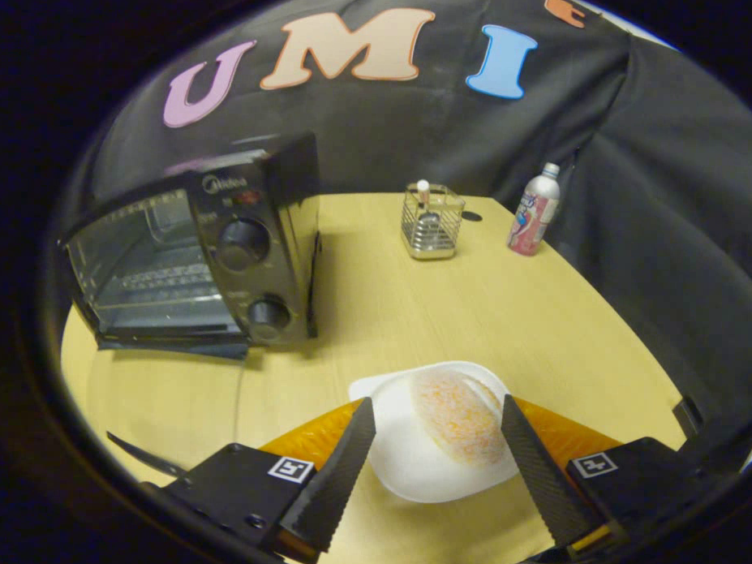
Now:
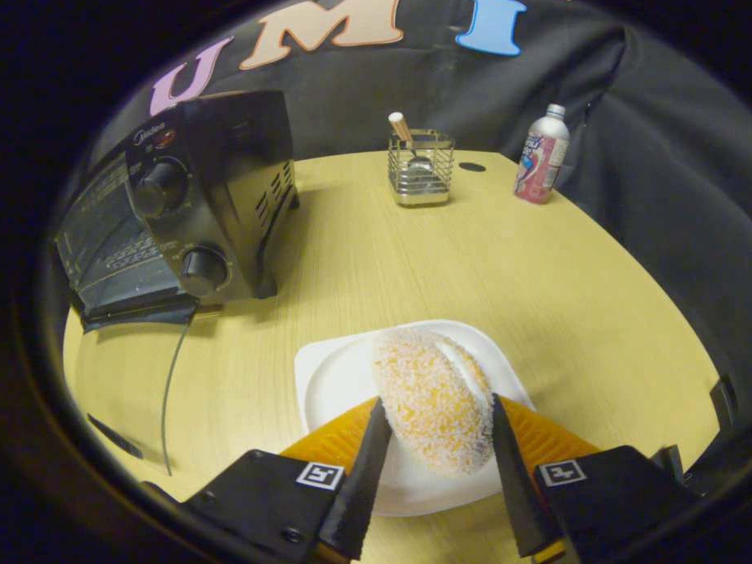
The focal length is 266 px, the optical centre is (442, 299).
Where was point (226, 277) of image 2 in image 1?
[287, 325]
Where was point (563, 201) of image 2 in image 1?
[550, 252]
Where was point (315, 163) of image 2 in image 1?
[328, 202]
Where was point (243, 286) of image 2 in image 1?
[299, 332]
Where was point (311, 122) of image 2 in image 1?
[325, 159]
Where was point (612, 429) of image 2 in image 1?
hidden
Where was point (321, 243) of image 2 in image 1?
[349, 290]
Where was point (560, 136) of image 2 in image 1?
[552, 196]
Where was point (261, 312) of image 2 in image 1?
[306, 350]
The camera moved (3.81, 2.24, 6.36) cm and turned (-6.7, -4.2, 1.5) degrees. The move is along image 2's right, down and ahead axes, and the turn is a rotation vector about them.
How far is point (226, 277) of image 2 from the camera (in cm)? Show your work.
Same point in image 1: (287, 325)
Lens distortion: too large to triangulate
Estimated depth ≈ 14.1 cm
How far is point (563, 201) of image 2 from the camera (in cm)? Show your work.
Same point in image 1: (550, 252)
Lens distortion: too large to triangulate
Estimated depth ≈ 39.3 cm
